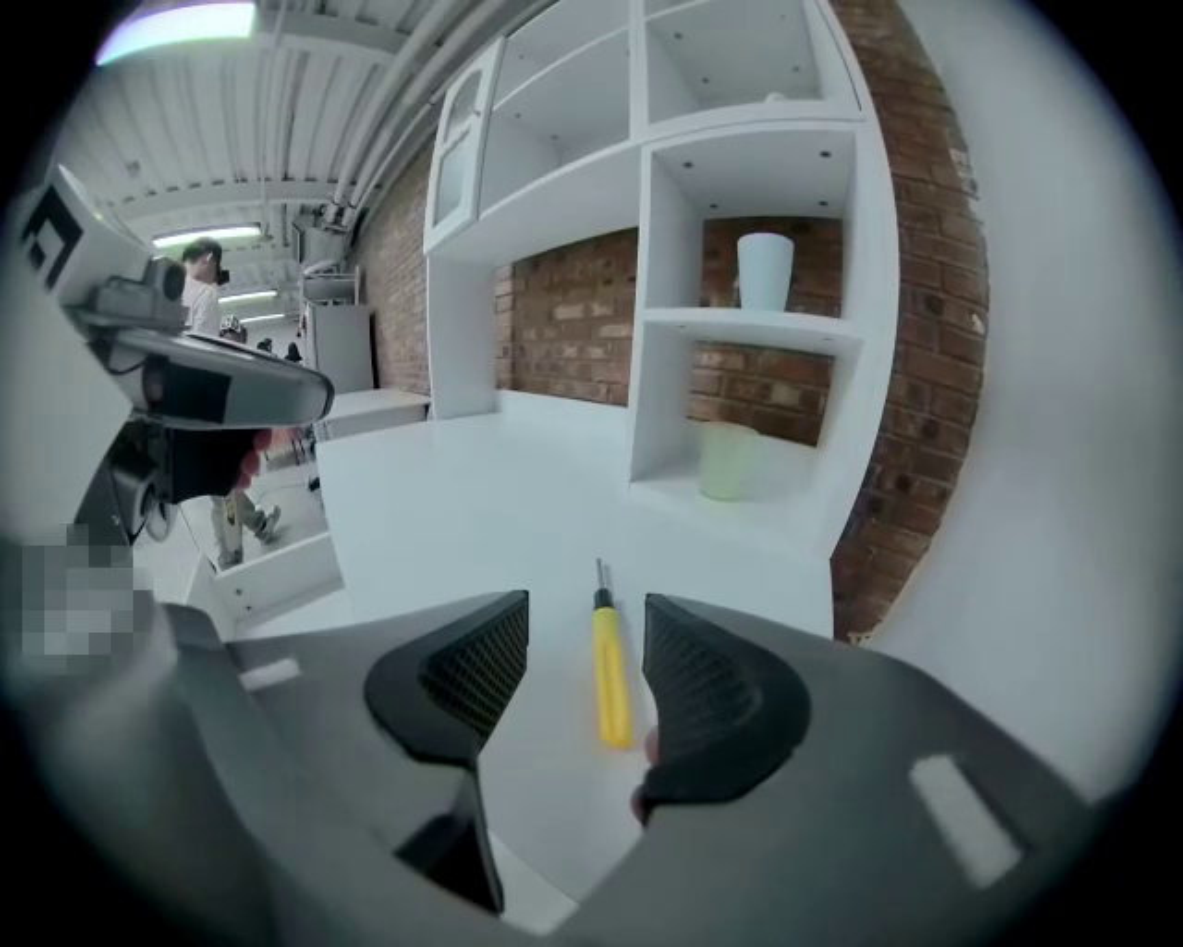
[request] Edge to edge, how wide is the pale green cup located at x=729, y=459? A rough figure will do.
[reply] roughly 8 centimetres
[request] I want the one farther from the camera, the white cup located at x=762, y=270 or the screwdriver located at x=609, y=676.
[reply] the white cup
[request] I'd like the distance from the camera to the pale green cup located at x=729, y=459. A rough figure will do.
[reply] roughly 36 centimetres
